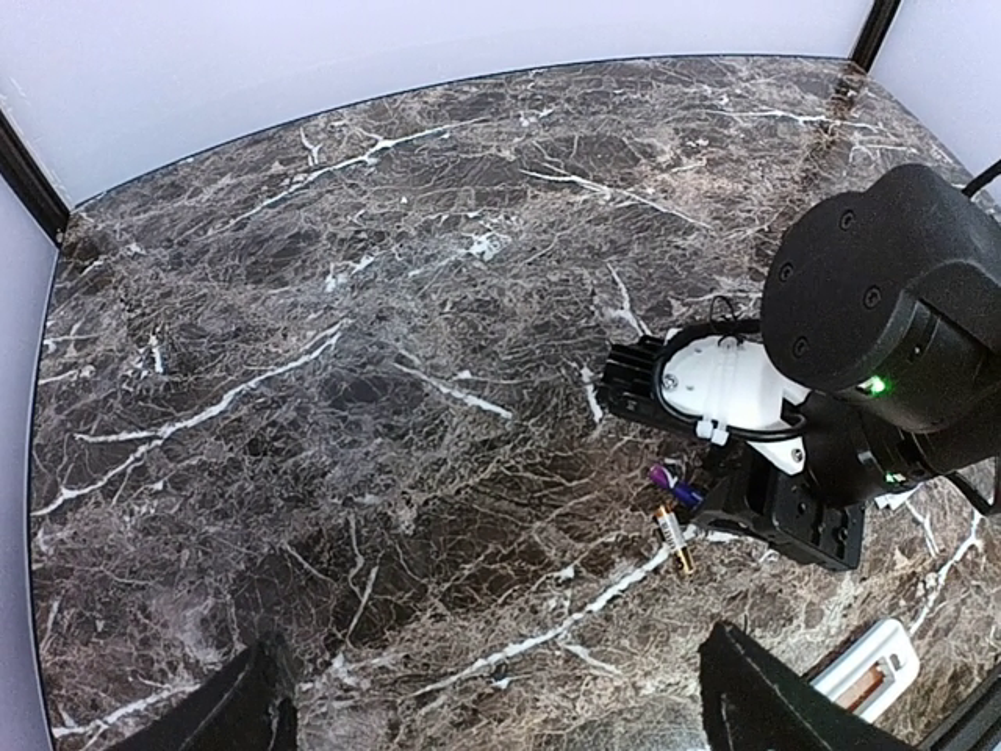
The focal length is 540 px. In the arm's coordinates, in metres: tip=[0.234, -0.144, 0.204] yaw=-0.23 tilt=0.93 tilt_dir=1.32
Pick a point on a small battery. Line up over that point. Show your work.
Small battery: pixel (665, 517)
Where the gripper would land: (488, 658)
Offset right in the picture ≈ 0.102 m
Offset up in the picture ≈ 0.074 m
Picture right, in the arm's axes = (cos(yaw), sin(yaw)) = (cos(-0.23), sin(-0.23)) = (0.974, -0.228)
Picture up, in the arm's axes = (-sin(yaw), cos(yaw)) = (0.228, 0.974)
Move = offset right × picture right + offset up × picture up = 0.102 × (0.974, -0.228) + 0.074 × (0.228, 0.974) = (0.116, 0.049) m
New position = tip + move = (0.234, -0.144) + (0.116, 0.049) = (0.350, -0.095) m
Length of the move = √(0.116² + 0.049²) = 0.126 m
Lined up already (within 0.02 m)? 0.126 ≥ 0.02, so no
